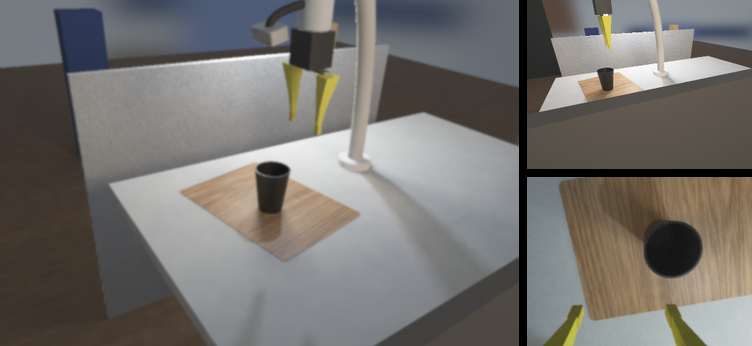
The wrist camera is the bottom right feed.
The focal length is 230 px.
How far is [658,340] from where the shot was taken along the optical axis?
1.481 ft

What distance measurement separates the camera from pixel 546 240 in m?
0.372

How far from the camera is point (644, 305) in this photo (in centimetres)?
42.4

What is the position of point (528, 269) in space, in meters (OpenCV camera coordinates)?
(-0.195, 0.015, 0.385)

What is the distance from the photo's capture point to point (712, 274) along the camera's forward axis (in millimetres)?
416

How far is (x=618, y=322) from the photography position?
432 millimetres

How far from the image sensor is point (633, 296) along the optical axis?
0.417 m

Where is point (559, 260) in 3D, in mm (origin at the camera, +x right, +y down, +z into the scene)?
(-138, -2, 385)

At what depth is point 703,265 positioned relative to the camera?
41.0cm

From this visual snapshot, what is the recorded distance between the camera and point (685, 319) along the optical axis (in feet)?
1.453

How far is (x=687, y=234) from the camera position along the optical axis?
321mm
